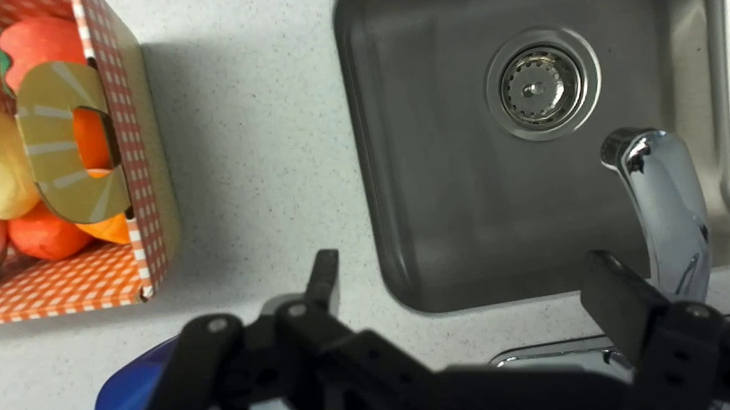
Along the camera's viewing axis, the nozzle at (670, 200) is 18.7 centimetres out.
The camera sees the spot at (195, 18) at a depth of 32.4 centimetres.
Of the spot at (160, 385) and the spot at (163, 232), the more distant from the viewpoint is the spot at (163, 232).
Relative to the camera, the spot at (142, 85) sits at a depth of 31.0 centimetres.
